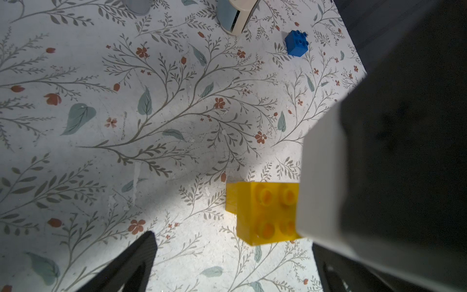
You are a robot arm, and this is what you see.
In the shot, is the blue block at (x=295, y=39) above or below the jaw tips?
above
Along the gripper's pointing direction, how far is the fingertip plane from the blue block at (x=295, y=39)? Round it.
11 inches
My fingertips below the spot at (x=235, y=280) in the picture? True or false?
false
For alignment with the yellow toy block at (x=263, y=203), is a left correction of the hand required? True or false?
false
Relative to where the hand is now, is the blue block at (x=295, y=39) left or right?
right
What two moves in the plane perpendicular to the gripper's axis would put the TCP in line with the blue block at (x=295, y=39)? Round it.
right by 4 inches, then up by 5 inches
